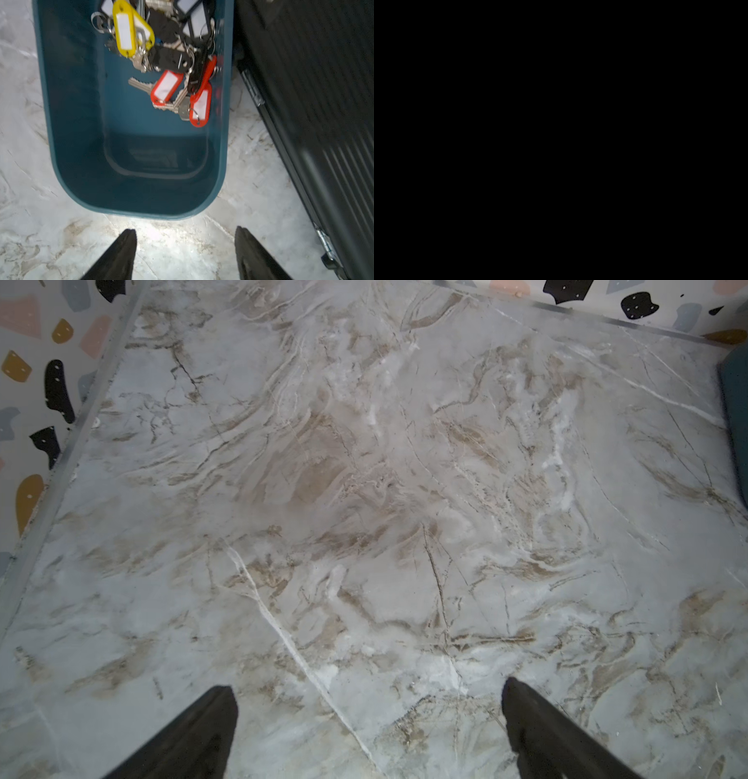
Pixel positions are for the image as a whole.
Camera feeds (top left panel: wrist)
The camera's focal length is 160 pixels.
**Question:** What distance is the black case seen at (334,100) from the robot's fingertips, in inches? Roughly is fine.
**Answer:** 5 inches.

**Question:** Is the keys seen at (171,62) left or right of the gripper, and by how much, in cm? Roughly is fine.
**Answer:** Left 2 centimeters.

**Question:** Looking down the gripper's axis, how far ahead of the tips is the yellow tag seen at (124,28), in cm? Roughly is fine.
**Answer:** 15 centimeters.

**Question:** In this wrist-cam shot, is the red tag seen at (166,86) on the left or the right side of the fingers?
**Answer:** Left.

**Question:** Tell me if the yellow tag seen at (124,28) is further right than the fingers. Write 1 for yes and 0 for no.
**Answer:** 0

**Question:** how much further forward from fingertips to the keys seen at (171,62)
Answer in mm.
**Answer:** 139 millimeters.

